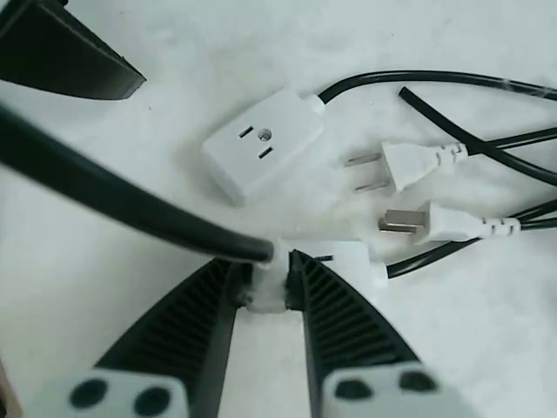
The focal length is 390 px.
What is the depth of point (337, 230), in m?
0.174
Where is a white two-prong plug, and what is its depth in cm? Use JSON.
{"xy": [436, 222], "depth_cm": 15.8}
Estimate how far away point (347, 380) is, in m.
0.077
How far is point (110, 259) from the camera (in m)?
0.167
